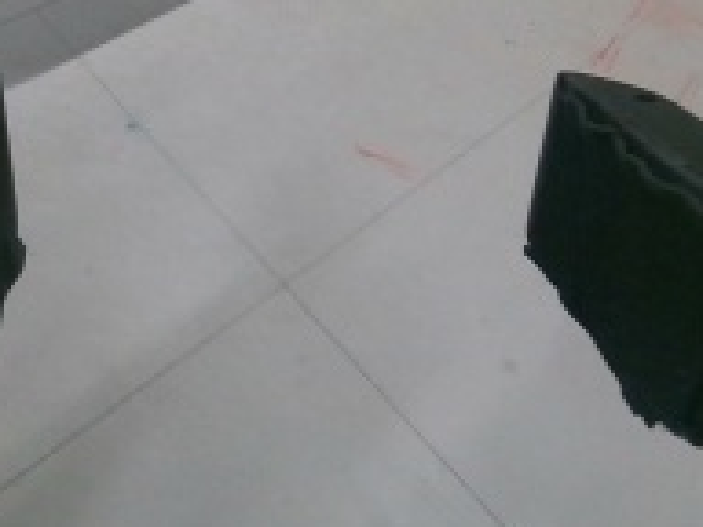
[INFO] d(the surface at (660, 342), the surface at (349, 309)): 8.1cm
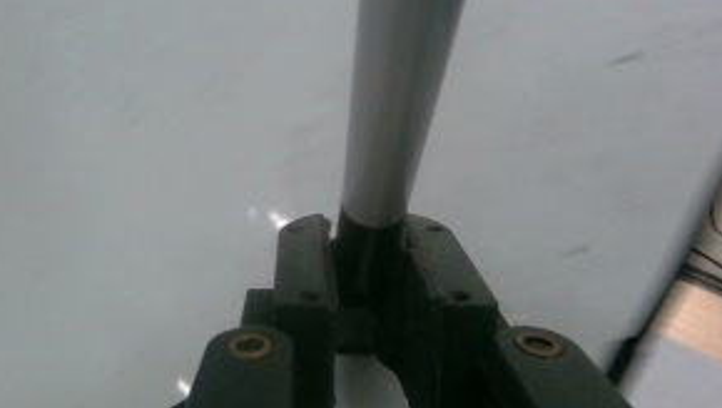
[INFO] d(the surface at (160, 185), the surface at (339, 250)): 7.7cm
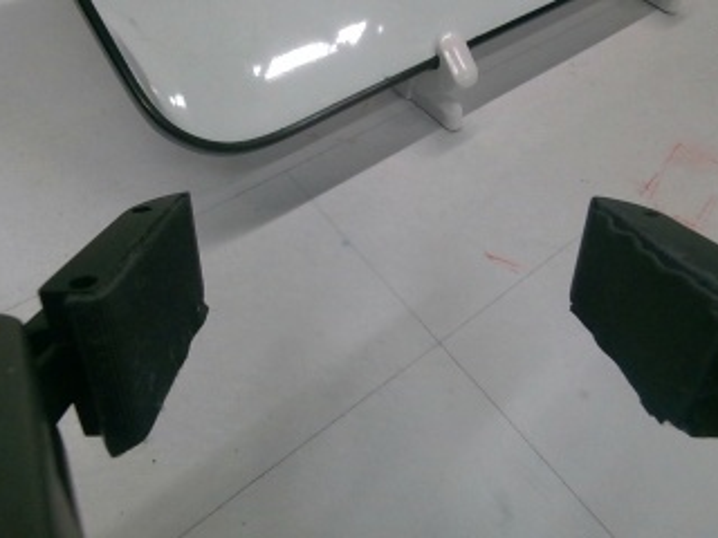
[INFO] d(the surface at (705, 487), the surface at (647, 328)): 9.6cm
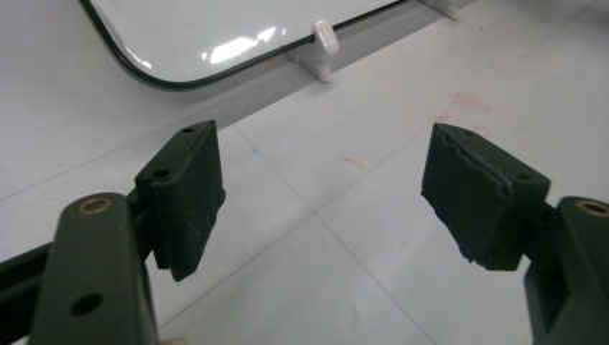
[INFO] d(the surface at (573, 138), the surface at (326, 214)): 20.2cm
